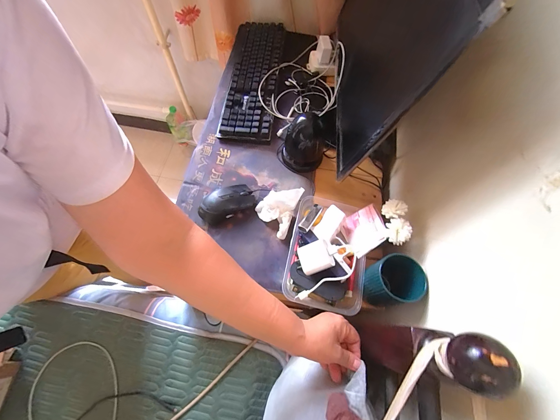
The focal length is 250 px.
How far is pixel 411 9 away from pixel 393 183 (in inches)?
16.06

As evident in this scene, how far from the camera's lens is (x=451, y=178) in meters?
0.577

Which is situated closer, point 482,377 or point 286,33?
point 482,377

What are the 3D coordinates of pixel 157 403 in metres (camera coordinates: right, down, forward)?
(-0.265, 0.419, 0.536)

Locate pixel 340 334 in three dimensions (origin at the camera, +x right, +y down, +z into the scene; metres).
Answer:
(0.088, 0.182, 0.363)

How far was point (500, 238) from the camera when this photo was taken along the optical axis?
34.4 centimetres

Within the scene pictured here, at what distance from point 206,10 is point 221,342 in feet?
3.072

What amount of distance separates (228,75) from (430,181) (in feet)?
1.931

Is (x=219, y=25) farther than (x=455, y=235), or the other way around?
(x=219, y=25)

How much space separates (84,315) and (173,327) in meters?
0.217

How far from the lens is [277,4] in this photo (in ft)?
2.416

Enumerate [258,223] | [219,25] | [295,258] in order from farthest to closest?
1. [219,25]
2. [258,223]
3. [295,258]

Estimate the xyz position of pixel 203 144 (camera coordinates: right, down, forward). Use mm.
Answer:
(-182, -156, 590)

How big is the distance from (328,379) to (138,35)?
1.250m

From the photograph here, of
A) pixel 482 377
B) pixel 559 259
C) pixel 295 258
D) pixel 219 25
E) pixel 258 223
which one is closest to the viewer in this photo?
pixel 482 377

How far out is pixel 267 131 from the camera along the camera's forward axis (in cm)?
57.6

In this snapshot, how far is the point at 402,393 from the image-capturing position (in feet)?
0.897

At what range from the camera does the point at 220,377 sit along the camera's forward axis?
55.6 cm

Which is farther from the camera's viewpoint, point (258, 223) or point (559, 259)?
point (258, 223)

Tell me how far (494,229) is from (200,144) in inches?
22.65

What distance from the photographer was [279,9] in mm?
748

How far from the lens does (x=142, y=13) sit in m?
0.894

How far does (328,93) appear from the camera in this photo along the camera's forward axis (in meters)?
0.649
